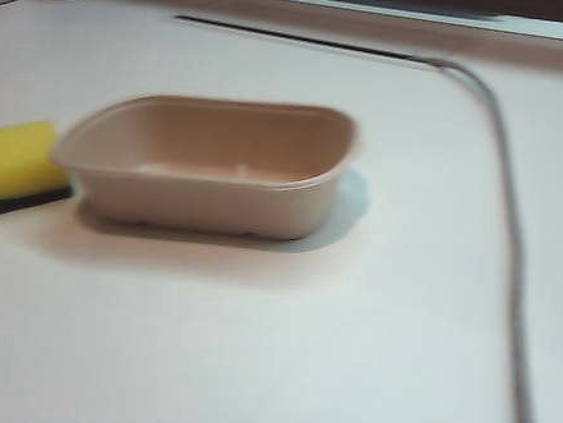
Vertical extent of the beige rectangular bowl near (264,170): 4.8 centimeters
